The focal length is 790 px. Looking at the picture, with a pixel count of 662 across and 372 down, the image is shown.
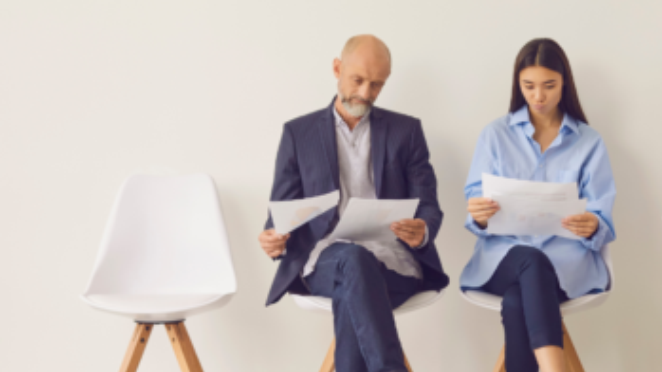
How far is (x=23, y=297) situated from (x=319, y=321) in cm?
108

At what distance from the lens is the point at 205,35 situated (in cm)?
286

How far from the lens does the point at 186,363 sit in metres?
2.49

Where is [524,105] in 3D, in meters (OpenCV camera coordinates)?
(0.63, -0.26, 2.54)

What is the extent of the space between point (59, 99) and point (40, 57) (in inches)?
6.5

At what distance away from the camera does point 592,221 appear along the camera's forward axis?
225 centimetres

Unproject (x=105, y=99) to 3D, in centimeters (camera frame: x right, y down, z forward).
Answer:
(-81, -31, 291)

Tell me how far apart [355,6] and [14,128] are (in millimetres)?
1313

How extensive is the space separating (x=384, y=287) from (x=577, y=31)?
1.22 metres

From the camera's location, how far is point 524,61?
8.04ft

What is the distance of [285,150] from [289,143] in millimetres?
27

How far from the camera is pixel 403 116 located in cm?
255

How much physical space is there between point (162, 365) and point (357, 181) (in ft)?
3.38

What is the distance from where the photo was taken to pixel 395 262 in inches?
92.6

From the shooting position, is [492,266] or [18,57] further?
[18,57]

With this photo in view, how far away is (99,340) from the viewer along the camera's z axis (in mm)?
2919

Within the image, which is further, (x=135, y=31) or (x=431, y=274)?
(x=135, y=31)

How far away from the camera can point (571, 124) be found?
2460 mm

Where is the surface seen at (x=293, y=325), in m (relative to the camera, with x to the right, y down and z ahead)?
(-0.13, 0.50, 2.84)

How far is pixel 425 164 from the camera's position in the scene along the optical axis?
2525 mm

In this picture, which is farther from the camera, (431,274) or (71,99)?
(71,99)
